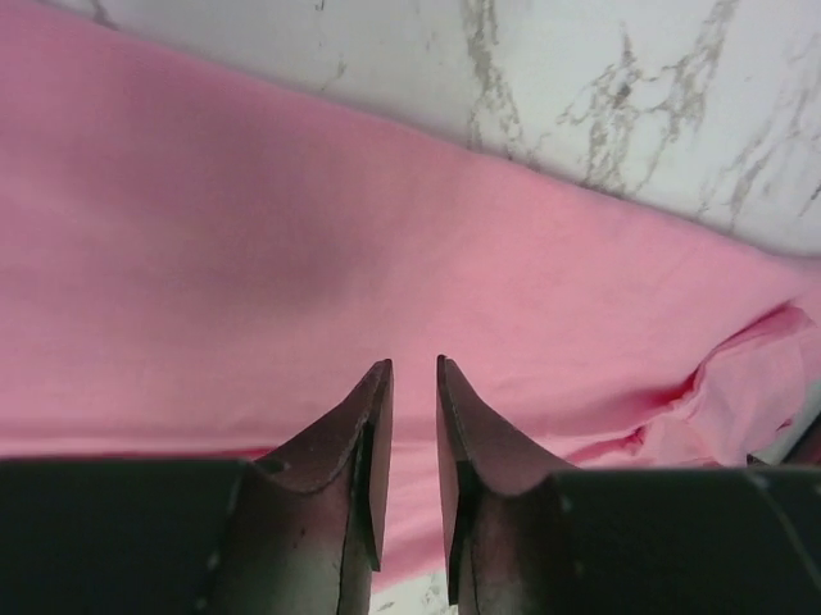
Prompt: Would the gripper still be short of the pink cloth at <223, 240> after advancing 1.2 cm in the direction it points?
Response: yes

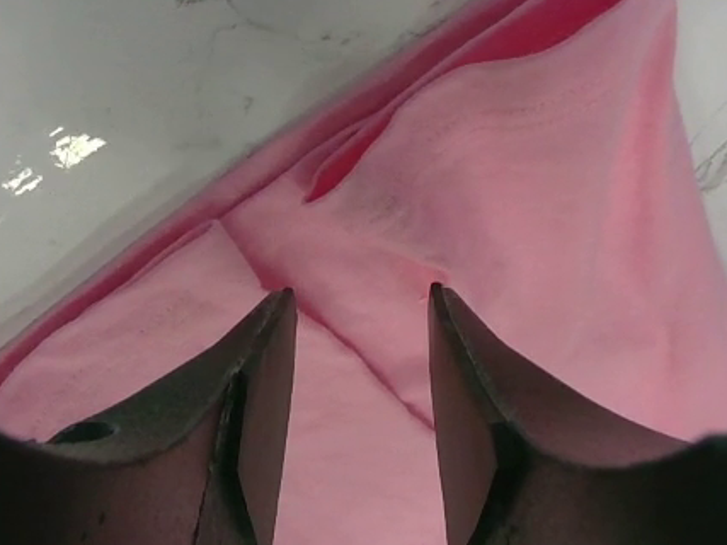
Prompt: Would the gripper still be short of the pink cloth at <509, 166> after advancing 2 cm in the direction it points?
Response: yes

